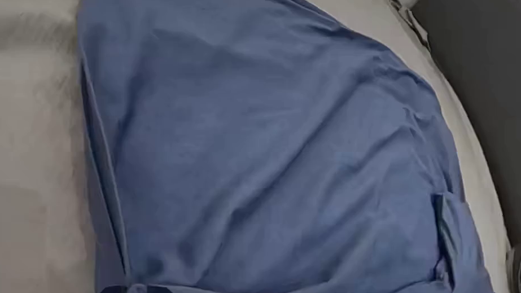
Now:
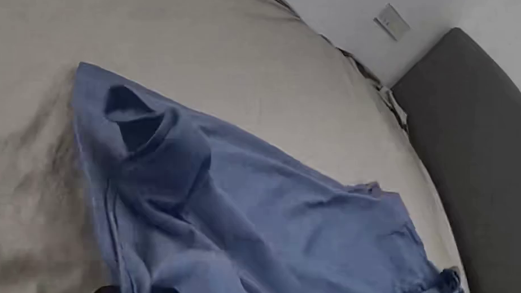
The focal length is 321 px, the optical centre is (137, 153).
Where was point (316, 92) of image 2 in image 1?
out of view
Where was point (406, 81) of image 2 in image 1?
[424, 2]
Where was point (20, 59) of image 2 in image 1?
out of view
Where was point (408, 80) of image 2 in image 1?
[426, 1]
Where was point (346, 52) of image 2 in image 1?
out of view
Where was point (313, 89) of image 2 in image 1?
out of view
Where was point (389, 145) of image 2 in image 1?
[410, 50]
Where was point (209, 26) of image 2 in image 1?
out of view
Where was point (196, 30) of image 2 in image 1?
out of view
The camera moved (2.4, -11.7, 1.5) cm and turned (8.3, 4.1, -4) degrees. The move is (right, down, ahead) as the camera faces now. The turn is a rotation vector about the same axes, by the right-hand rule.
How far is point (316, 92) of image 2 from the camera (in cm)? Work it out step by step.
Same point in image 1: out of view, so can't triangulate
Estimated depth ≈ 62.9 cm
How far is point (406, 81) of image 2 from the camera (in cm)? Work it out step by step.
Same point in image 1: (424, 2)
Lens distortion: too large to triangulate
Estimated depth ≈ 108.4 cm
